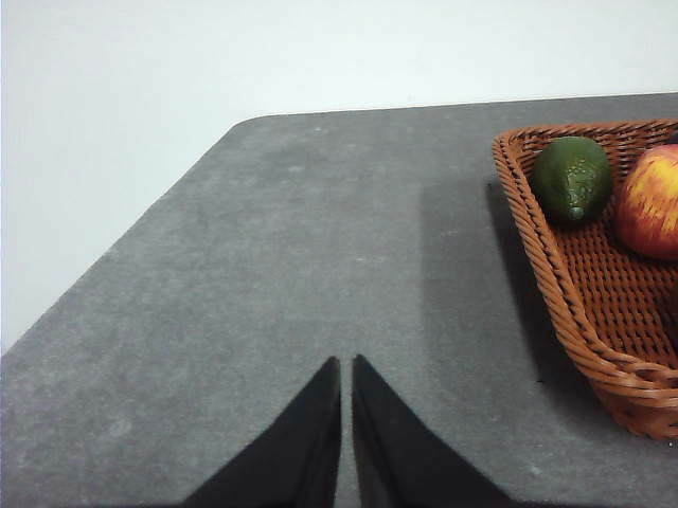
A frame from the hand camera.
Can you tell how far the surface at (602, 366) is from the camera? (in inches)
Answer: ~7.4 in
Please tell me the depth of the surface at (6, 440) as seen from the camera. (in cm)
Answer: ~26.0 cm
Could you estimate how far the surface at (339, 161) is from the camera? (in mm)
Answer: ~559 mm
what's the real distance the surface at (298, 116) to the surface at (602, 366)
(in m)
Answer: ~0.636 m
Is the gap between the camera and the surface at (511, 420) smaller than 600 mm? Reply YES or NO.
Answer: YES
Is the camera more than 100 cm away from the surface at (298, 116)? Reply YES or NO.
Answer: NO
